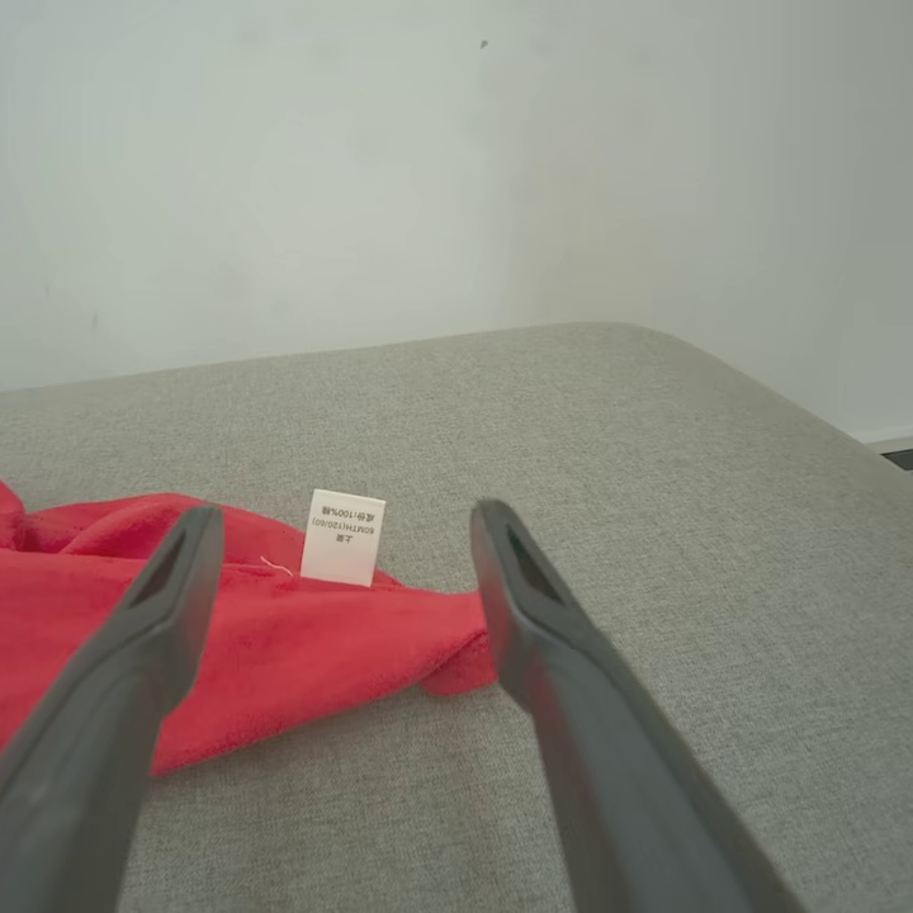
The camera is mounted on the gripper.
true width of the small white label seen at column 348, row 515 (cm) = 2.5
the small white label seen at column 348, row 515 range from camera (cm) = 21.4
